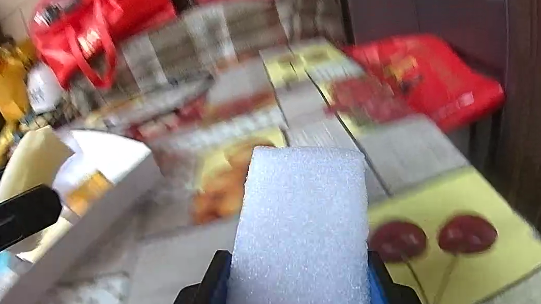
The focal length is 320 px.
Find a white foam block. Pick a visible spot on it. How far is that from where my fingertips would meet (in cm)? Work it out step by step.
Where the fingertips would meet: pixel (300, 262), depth: about 12.9 cm
White foam block: pixel (299, 284), depth: about 10.4 cm
Forward = object depth - fingertip depth = 10.4 - 12.9 = -2.5 cm
Right of the fingertips: about -0.1 cm
Down from the fingertips: about 0.1 cm
Straight-line distance = sqrt(forward^2 + right^2 + down^2) = sqrt((-2.5)^2 + (-0.1)^2 + 0.1^2) = 2.5 cm
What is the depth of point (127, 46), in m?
0.609
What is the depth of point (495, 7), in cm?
37.9
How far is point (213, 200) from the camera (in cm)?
25.4
